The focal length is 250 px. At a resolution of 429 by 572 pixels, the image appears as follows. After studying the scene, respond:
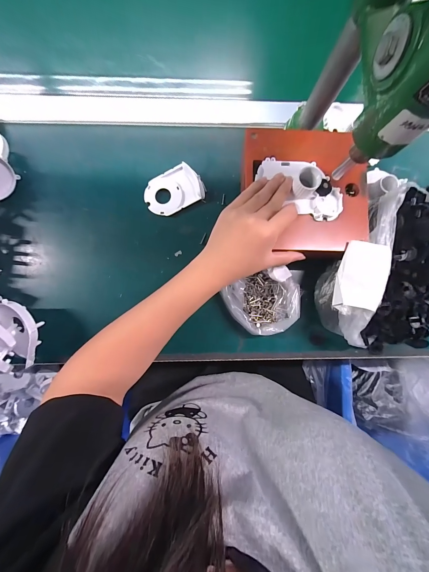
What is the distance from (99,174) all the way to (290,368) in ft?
1.679

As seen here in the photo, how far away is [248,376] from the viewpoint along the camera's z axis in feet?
1.290

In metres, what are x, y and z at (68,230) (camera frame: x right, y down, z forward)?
(-0.211, -0.080, 0.356)

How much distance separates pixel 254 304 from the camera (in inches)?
13.72

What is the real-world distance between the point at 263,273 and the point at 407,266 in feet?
0.589

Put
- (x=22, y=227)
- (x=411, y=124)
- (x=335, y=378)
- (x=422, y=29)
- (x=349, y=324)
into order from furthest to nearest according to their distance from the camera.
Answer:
(x=335, y=378) → (x=22, y=227) → (x=349, y=324) → (x=411, y=124) → (x=422, y=29)

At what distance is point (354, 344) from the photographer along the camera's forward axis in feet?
1.018

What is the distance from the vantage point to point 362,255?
290 mm

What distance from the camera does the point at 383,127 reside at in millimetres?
176

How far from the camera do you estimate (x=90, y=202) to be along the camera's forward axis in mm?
357

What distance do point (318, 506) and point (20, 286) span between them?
425 millimetres

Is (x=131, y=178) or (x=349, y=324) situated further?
(x=131, y=178)

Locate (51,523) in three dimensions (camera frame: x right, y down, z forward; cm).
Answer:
(-11.1, 16.2, 16.7)

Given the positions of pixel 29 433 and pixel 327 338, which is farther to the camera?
pixel 327 338

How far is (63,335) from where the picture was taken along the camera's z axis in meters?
0.348

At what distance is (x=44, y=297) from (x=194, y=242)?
23.4 centimetres

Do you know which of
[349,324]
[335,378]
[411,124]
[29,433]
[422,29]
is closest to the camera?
[422,29]

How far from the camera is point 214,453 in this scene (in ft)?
0.767

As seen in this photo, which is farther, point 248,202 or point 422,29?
point 248,202

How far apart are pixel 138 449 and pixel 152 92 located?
47.3 centimetres

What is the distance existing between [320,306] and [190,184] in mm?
251

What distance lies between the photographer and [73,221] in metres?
0.356

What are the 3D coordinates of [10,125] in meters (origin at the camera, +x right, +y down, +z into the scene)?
(-0.296, -0.233, 0.358)
